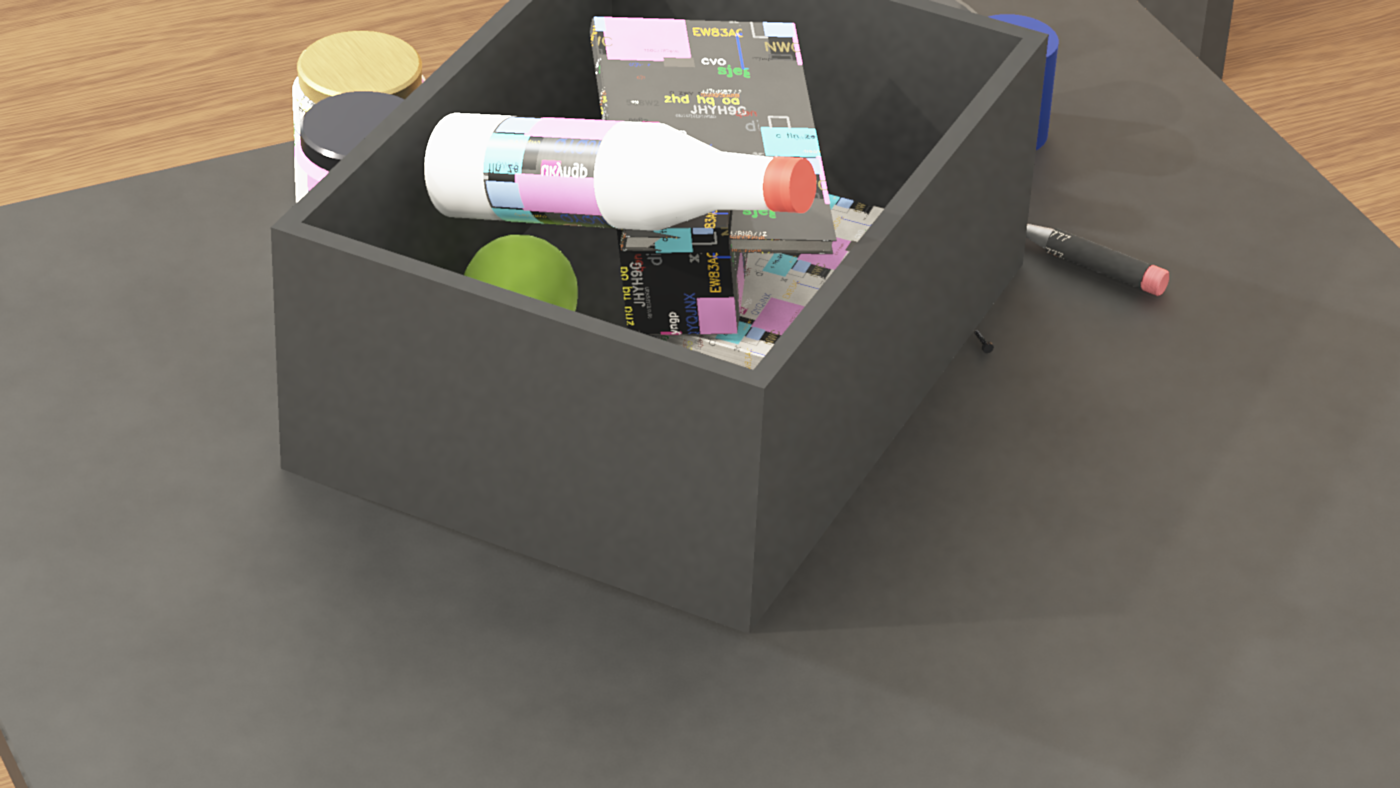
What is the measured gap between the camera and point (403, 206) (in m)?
2.104

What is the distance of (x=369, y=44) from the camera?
2278 mm

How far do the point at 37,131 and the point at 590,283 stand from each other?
156.4cm

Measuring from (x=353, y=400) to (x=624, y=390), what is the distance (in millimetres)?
183

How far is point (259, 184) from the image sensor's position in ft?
7.600

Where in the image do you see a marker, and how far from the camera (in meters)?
(1100, 259), 2.263 meters

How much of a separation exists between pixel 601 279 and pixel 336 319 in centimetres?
28.1

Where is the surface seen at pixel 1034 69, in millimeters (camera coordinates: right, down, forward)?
(201, -195, 2169)

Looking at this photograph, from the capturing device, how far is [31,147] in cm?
364.5

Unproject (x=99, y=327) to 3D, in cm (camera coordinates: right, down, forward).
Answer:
(-36.3, -4.0, 218.9)

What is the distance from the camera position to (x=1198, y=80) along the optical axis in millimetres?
2457

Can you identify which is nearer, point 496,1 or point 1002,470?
point 1002,470

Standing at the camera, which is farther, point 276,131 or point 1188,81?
point 276,131

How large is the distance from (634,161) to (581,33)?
289 millimetres

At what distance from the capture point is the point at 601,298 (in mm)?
2227

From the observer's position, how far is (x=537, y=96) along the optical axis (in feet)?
7.329

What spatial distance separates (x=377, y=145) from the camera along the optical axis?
2052 millimetres

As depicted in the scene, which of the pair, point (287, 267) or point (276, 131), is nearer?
point (287, 267)
